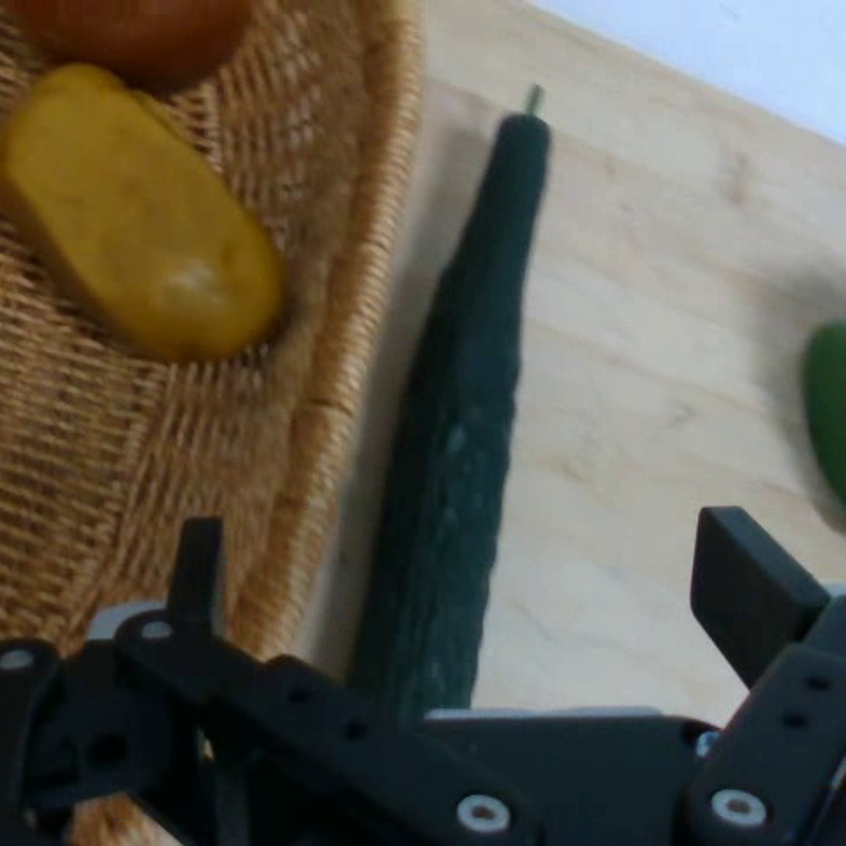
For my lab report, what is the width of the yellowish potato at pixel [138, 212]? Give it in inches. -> 2.1
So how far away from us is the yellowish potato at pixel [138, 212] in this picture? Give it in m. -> 0.289
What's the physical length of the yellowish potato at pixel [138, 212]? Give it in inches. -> 3.7
